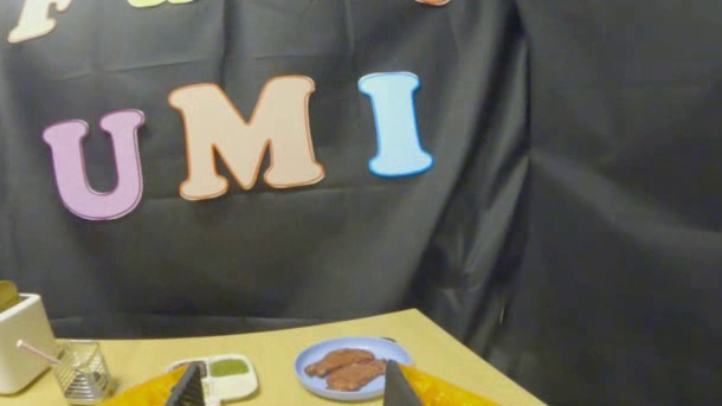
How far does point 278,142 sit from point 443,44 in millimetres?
550

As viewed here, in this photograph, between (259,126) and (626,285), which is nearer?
(626,285)

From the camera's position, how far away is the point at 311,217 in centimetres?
93.9

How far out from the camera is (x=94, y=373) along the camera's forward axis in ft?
1.473

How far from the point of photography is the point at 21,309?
0.470m

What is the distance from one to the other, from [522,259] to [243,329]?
77.3 cm

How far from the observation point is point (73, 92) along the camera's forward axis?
787mm

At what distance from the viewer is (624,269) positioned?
711mm

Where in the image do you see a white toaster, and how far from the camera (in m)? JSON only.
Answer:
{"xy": [1, 343], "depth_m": 0.386}

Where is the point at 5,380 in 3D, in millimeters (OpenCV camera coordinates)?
(-571, 338, 365)

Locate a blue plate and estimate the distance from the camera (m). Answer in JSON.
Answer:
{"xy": [343, 395], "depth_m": 0.494}

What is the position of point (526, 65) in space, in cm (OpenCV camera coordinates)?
(47.2, -43.4, 95.3)

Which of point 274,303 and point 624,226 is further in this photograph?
point 274,303

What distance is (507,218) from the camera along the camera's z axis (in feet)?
3.149

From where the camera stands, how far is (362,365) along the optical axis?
0.586m

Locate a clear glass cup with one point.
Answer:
(82,371)

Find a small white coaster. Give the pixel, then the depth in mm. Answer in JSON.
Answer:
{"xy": [223, 377], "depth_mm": 549}

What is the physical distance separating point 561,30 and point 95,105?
48.28 inches

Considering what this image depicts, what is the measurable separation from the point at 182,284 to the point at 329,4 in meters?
0.929

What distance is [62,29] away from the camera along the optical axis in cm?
75.7

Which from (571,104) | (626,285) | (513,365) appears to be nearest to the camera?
(626,285)
